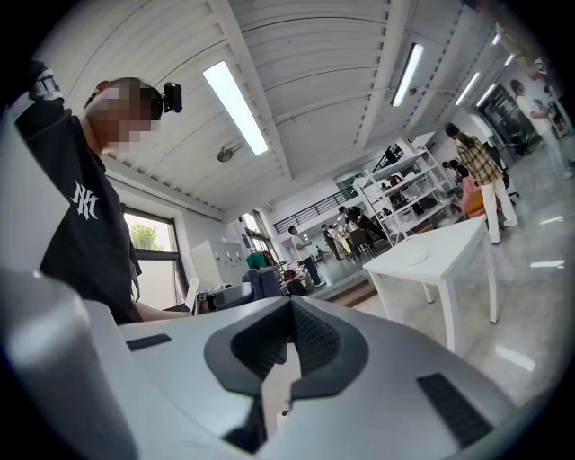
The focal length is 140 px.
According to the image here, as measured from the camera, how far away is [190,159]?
5.352ft

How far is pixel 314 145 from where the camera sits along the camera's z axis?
8.419 feet

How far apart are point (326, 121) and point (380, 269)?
2.59 meters

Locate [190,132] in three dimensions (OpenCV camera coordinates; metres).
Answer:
(-1.281, -1.237, 1.286)

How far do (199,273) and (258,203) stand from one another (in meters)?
2.04

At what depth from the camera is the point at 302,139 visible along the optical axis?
2.32 metres

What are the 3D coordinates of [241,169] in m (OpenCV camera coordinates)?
(-0.916, -1.122, 2.363)

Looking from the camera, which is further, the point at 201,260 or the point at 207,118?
the point at 201,260

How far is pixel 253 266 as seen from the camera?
3398 mm

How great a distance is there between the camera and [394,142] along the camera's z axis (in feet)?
9.85

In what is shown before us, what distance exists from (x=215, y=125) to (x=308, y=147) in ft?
6.12

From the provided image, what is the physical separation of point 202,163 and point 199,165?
0.219ft

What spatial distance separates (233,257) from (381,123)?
4588mm

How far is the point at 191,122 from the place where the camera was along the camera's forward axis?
3.891ft

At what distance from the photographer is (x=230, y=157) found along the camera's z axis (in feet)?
5.16

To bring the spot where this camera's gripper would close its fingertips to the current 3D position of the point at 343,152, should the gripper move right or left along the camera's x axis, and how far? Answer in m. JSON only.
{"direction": "right", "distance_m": 1.409}

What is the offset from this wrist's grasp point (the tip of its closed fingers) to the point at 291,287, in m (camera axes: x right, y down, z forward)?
(0.049, 1.264, 2.746)

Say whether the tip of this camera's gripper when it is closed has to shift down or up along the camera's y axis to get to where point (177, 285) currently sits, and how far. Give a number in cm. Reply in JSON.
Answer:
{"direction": "down", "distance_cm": 91.1}

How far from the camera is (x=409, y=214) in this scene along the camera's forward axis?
7.082 ft

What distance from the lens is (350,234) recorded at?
3.61 meters

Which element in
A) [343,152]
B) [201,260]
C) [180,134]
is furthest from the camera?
[343,152]

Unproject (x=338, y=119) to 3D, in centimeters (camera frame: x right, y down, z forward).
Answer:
(93.8, -210.0, 211.8)

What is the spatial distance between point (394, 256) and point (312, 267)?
2483 mm

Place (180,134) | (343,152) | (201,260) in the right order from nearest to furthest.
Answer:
1. (180,134)
2. (201,260)
3. (343,152)

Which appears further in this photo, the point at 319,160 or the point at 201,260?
the point at 319,160

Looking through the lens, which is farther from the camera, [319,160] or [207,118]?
[319,160]

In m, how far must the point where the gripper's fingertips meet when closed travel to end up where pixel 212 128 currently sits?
2.14
